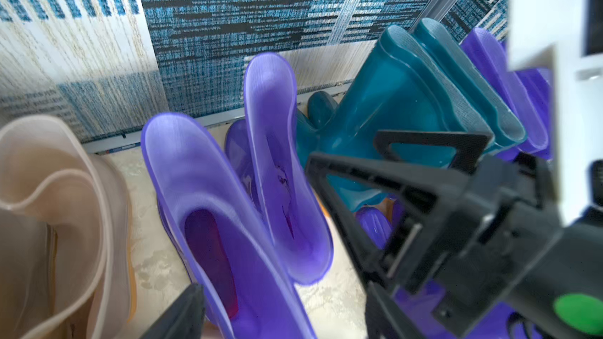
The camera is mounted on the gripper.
From the hand camera's perspective, the paper-stuffed beige boot seen at x=28, y=170 is offset from the gripper centerline by 2.2 cm up.
